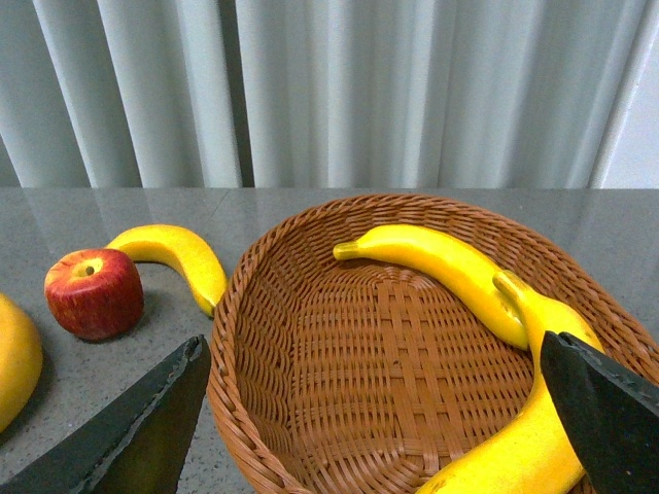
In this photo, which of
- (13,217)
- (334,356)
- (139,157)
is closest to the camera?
(334,356)

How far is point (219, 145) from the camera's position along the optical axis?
61.0cm

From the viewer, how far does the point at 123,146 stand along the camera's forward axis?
0.635 m

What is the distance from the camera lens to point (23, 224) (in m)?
0.528

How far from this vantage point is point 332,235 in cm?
40.2

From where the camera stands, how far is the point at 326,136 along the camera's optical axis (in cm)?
61.0

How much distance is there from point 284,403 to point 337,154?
0.430m

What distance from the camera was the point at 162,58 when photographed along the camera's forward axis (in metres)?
0.575

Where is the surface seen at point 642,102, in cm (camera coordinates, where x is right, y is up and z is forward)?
(42.9, 20.6, 55.8)

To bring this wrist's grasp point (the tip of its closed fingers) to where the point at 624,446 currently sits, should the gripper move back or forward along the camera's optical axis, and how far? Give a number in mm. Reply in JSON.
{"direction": "back", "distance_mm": 24}

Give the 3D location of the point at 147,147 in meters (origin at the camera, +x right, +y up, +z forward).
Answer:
(-0.273, 0.156, 0.610)

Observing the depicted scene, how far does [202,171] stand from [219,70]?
163 mm

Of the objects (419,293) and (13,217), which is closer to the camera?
(419,293)

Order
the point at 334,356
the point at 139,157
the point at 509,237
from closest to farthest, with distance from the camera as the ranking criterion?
the point at 334,356
the point at 509,237
the point at 139,157

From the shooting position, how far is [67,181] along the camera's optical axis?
2.145 feet

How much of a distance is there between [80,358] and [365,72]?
18.88 inches

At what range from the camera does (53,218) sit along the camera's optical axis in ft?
1.778

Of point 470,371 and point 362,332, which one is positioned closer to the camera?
point 470,371

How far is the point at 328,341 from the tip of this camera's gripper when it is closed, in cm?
22.1

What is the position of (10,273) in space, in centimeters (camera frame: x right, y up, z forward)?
(-33.5, -2.2, 42.5)

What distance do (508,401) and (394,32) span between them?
0.481 metres

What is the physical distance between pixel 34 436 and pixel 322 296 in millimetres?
225

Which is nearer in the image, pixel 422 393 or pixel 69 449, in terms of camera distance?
pixel 69 449

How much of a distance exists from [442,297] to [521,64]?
382mm

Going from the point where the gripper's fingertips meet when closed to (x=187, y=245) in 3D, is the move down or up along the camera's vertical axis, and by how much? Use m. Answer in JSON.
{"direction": "up", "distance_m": 0.029}

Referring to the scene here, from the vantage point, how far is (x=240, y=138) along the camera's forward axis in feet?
2.019

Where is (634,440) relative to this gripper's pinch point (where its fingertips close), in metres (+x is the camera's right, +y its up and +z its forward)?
(0.047, -0.012, -0.027)
